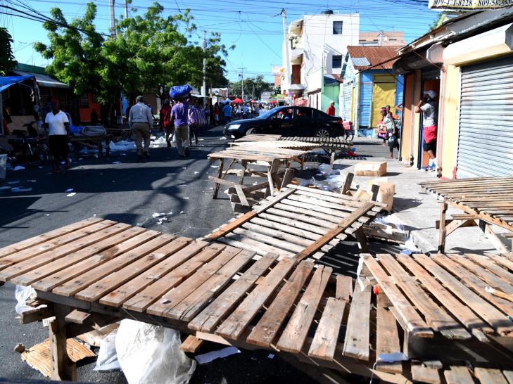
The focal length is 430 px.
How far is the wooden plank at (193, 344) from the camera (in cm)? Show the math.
Opposite edges: (196, 337), (184, 352)
Real size ≈ 12.9 cm
Size in the image = √((196 − 184)² + (352 − 337)²) = 19 px
Distance = focal length × real size ÷ size in the image = 430 × 12.9 ÷ 19 = 291.9 cm
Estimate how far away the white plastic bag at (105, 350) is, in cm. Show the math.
Opposite edges: (113, 330), (117, 370)
Real size ≈ 28.3 cm
Size in the image = √((117 − 113)² + (370 − 330)²) = 40 px
Distance = focal length × real size ÷ size in the image = 430 × 28.3 ÷ 40 = 304.2 cm
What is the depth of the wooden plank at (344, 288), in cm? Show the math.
Opposite edges: (345, 275), (344, 300)
Real size ≈ 16.3 cm
Size in the image = √((345 − 344)² + (300 − 275)²) = 25 px
Distance = focal length × real size ÷ size in the image = 430 × 16.3 ÷ 25 = 280.4 cm
